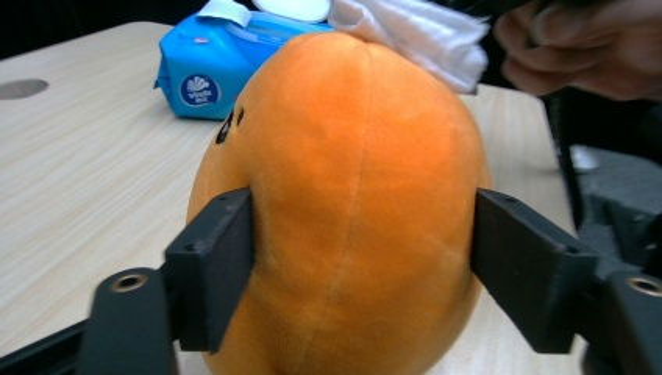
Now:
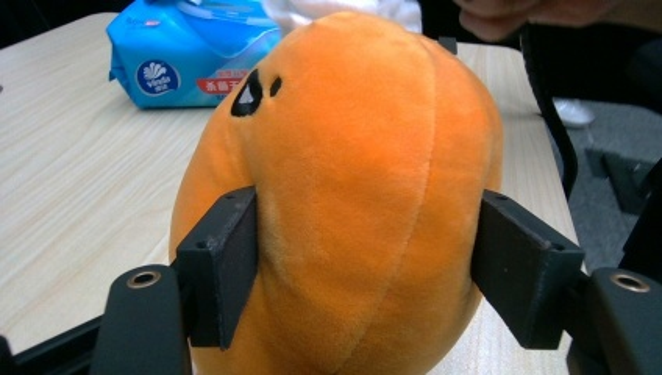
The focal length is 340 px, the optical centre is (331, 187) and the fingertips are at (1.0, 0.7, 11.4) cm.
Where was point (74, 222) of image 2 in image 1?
[114, 219]
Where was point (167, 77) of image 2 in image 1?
[209, 91]
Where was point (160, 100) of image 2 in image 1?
[198, 111]
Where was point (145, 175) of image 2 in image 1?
[182, 181]
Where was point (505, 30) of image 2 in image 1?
[549, 89]
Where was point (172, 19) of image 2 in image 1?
[220, 39]
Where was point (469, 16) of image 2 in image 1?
[515, 65]
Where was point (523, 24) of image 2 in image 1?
[565, 86]
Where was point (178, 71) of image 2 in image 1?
[220, 86]
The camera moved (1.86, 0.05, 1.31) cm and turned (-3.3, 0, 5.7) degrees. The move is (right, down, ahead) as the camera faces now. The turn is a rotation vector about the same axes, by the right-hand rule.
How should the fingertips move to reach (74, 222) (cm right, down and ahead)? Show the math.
In image 1: (114, 219)
Lens distortion: small
Corrected for the turn = (114, 219) rotated by (3.3, 0, -5.7) degrees = (118, 221)
Parallax in x = 118 − 74 = 44 px
Pixels from centre = 118 − 331 = -213 px
Depth = (focal length × move right − pixels from centre × move ahead) ÷ parallax = (340 × 1.86 − (-213) × 1.31) ÷ 44 = (632.4 − (-279.03)) ÷ 44 = 911.43 ÷ 44 = 20.7 cm
Right of the camera ≈ -15.8 cm
Down from the camera ≈ 2.1 cm
From the fingertips = (right, down, depth) − fingertips = (-15.8, 2.1, 20.7) − (1.0, 0.7, 11.4) = (-16.8, 1.4, 9.3) cm
Between the fingers? no
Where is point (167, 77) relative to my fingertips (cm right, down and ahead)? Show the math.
In image 1: (209, 91)
Lens distortion: small
Corrected for the turn = (209, 91) rotated by (3.3, 0, -5.7) degrees = (197, 82)
Parallax in x = 197 − 167 = 30 px
Pixels from centre = 197 − 331 = -134 px
Depth = (focal length × move right − pixels from centre × move ahead) ÷ parallax = (340 × 1.86 − (-134) × 1.31) ÷ 30 = (632.4 − (-175.54)) ÷ 30 = 807.94 ÷ 30 = 26.9 cm
Right of the camera = (x − centre x) × depth ÷ focal length = (167 − 331) × 26.9 ÷ 340 = -13.0 cm
Down from the camera = (y − centre y) × depth ÷ focal length = (77 − 187) × 26.9 ÷ 340 = -8.7 cm
From the fingertips = (right, down, depth) − fingertips = (-13.0, -8.7, 26.9) − (1.0, 0.7, 11.4) = (-14.0, -9.4, 15.5) cm
Between the fingers? no
